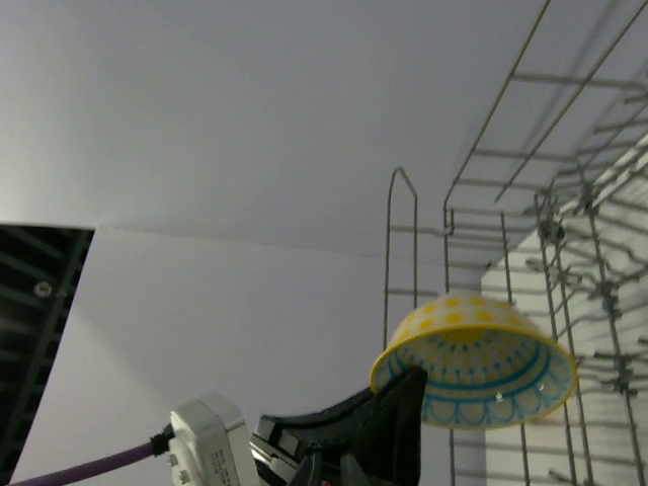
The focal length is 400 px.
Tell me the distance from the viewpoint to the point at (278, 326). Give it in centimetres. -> around 70.8 centimetres
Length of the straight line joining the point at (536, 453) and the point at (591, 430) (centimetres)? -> around 12.3 centimetres
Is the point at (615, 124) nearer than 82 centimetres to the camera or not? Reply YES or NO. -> YES
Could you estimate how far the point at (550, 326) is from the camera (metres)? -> around 0.503 metres
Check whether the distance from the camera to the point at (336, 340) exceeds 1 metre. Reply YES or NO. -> NO
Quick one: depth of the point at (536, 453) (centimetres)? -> around 50.7 centimetres
